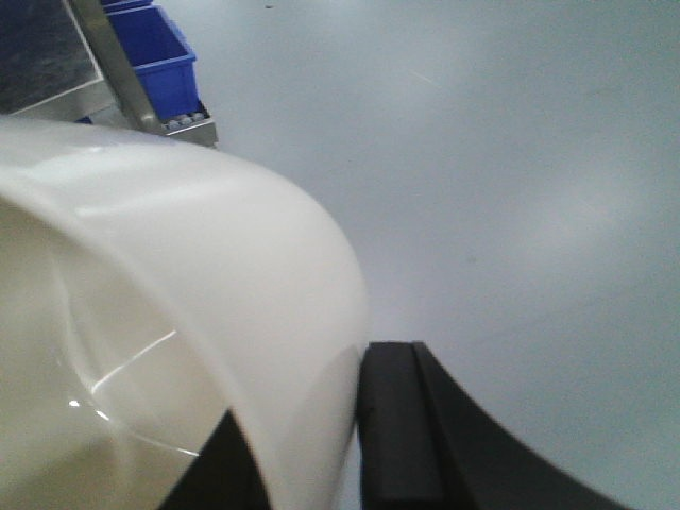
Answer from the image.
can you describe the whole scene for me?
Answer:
a glossy white, rounded hollow object fills the lower left, right up close to the camera, with dark gripper parts on either side of its wall. behind it is a wide, smooth grey-green floor with some soft light reflections. in the top left there's a blue plastic bin next to a metal frame with a dark surface beside it.
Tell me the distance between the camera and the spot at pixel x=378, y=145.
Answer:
160.0 cm
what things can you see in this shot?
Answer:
there's a shiny white hollow object, dark gripper fingers, a blue bin, some metal framing with rollers and a smooth grey floor.
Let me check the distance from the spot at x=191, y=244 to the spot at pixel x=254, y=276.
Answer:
1.5 cm
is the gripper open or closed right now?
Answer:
closed around a white object
